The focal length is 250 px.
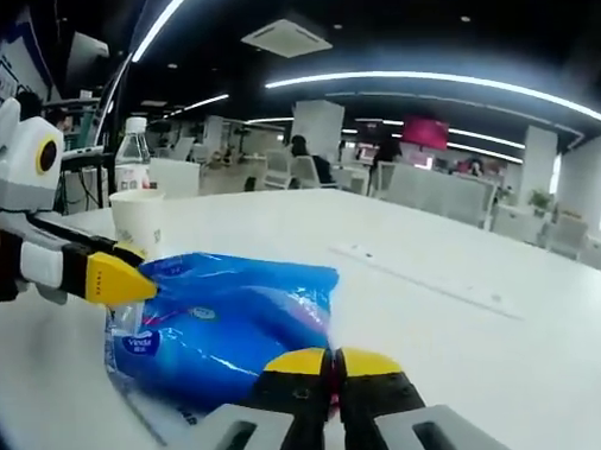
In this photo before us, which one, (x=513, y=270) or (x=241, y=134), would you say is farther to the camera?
(x=241, y=134)

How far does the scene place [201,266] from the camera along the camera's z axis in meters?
0.16

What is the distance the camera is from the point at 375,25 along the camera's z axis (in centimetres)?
217.7

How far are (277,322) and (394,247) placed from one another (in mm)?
360

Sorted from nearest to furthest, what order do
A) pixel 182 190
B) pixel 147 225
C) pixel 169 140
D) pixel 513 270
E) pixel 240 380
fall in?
1. pixel 240 380
2. pixel 147 225
3. pixel 513 270
4. pixel 182 190
5. pixel 169 140

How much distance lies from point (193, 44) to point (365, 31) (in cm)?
249.1

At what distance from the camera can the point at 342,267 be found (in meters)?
0.33

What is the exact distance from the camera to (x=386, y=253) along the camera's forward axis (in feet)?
1.32

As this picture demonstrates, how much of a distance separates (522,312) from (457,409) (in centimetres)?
21.5

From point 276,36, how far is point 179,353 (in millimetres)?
3436

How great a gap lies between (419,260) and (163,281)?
0.37 meters

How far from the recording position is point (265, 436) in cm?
4.7

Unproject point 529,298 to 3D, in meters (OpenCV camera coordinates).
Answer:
(0.348, 0.111, 0.253)

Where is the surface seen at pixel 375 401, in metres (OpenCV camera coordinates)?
(0.022, 0.055, 0.061)

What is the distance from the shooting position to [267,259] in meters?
0.34

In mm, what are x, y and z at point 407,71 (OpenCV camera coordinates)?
(1509, -2302, 2962)

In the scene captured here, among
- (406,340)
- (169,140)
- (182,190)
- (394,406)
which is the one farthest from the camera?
(169,140)

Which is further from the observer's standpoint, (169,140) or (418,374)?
(169,140)

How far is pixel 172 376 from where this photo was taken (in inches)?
3.87

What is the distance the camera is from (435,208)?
105.7cm

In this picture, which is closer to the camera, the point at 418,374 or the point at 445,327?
the point at 418,374

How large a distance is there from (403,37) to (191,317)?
135.69 inches

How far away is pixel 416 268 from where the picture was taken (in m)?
0.35
